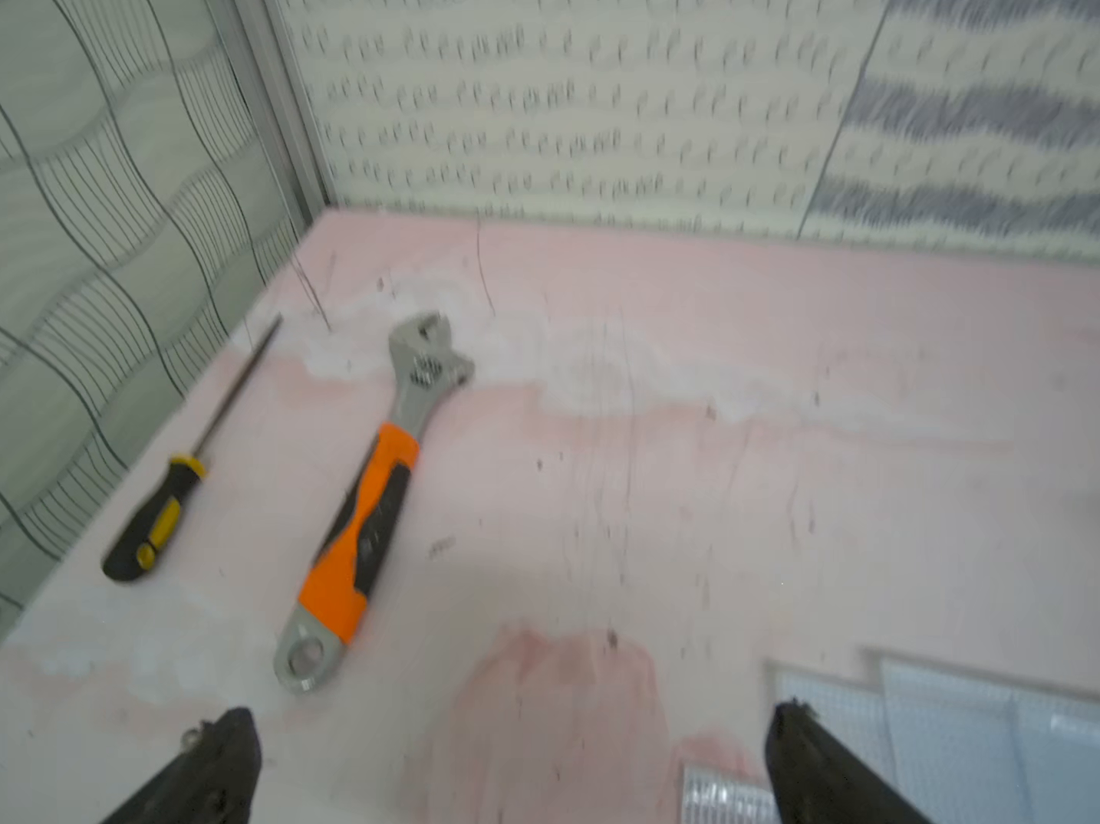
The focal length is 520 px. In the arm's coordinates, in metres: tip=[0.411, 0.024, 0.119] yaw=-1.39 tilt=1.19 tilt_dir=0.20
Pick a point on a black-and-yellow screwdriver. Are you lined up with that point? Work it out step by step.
Black-and-yellow screwdriver: pixel (169, 516)
Going straight down, the gripper lands at: (528, 822)
Error right in the picture ≈ -0.163 m
Error up in the picture ≈ 0.109 m
Picture right, in the arm's axes = (cos(yaw), sin(yaw)) = (cos(-1.39), sin(-1.39)) = (0.180, -0.984)
Picture up, in the arm's axes = (-sin(yaw), cos(yaw)) = (0.984, 0.180)
Move = error right * picture right + error up * picture up = -0.163 * (0.180, -0.984) + 0.109 * (0.984, 0.180) = (0.078, 0.180) m
Target = tip + move = (0.411, 0.024) + (0.078, 0.180) = (0.489, 0.204) m
Length of the move = sqrt(0.078^2 + 0.180^2) = 0.196 m
Lined up (within 0.02 m)? 0.196 >= 0.02, so no
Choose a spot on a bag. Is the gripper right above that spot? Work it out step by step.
Bag: pixel (1062, 778)
Going straight down, the gripper lands at: (528, 822)
Error right in the picture ≈ 0.175 m
Error up in the picture ≈ 0.009 m
Picture right, in the arm's axes = (cos(yaw), sin(yaw)) = (cos(-1.39), sin(-1.39)) = (0.180, -0.984)
Picture up, in the arm's axes = (-sin(yaw), cos(yaw)) = (0.984, 0.180)
Move = error right * picture right + error up * picture up = 0.175 * (0.180, -0.984) + 0.009 * (0.984, 0.180) = (0.040, -0.171) m
Target = tip + move = (0.411, 0.024) + (0.040, -0.171) = (0.451, -0.147) m
Length of the move = sqrt(0.040^2 + (-0.171)^2) = 0.176 m
Lined up (within 0.02 m)? 0.176 >= 0.02, so no
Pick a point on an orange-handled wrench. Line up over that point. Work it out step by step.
Orange-handled wrench: pixel (373, 507)
Going straight down, the gripper lands at: (528, 822)
Error right in the picture ≈ -0.067 m
Error up in the picture ≈ 0.108 m
Picture right, in the arm's axes = (cos(yaw), sin(yaw)) = (cos(-1.39), sin(-1.39)) = (0.180, -0.984)
Picture up, in the arm's axes = (-sin(yaw), cos(yaw)) = (0.984, 0.180)
Move = error right * picture right + error up * picture up = -0.067 * (0.180, -0.984) + 0.108 * (0.984, 0.180) = (0.094, 0.085) m
Target = tip + move = (0.411, 0.024) + (0.094, 0.085) = (0.505, 0.109) m
Length of the move = sqrt(0.094^2 + 0.085^2) = 0.127 m
Lined up before moving (within 0.02 m)? 0.127 >= 0.02, so no
